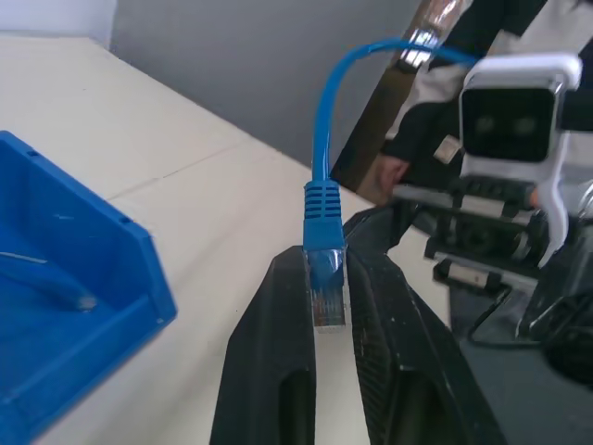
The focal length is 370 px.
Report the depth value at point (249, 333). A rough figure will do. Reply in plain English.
Point (249, 333) sits 6 cm from the camera.
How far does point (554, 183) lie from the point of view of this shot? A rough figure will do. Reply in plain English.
Along the camera's viewing axis, point (554, 183) is 16 cm out.
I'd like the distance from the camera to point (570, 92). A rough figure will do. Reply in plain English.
From the viewpoint of this photo, point (570, 92) is 15 cm away.
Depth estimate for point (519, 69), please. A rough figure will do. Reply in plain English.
Point (519, 69) lies at roughly 16 cm from the camera.
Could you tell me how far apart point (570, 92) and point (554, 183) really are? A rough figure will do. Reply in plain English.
As the crow flies, point (570, 92) to point (554, 183) is 4 cm.
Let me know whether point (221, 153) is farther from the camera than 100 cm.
no
